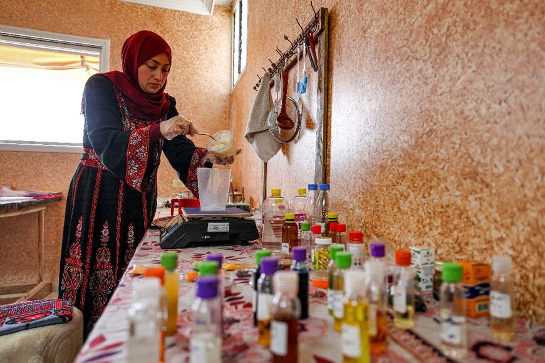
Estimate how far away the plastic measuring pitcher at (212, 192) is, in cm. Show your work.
Endpoints: (214, 167), (214, 211)
Physical span ≈ 20.5 cm
Span in pixels = 211 - 167 = 44 px
Focal length ≈ 340 px
Distance = focal length · physical span / span in pixels = 340 · 20.5 / 44 = 158.4 cm
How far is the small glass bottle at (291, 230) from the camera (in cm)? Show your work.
Endpoints: (289, 212), (288, 253)
Physical span ≈ 13.8 cm
Span in pixels = √((289 - 288)² + (253 - 212)²) = 41 px
Distance = focal length · physical span / span in pixels = 340 · 13.8 / 41 = 114.4 cm
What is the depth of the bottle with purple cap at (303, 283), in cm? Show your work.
Endpoints: (296, 246), (305, 319)
Physical span ≈ 14.7 cm
Span in pixels = √((305 - 296)² + (319 - 246)²) = 74 px
Distance = focal length · physical span / span in pixels = 340 · 14.7 / 74 = 67.5 cm
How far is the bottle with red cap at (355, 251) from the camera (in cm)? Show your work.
Endpoints: (356, 231), (356, 267)
Physical span ≈ 8.4 cm
Span in pixels = 267 - 231 = 36 px
Distance = focal length · physical span / span in pixels = 340 · 8.4 / 36 = 79.3 cm
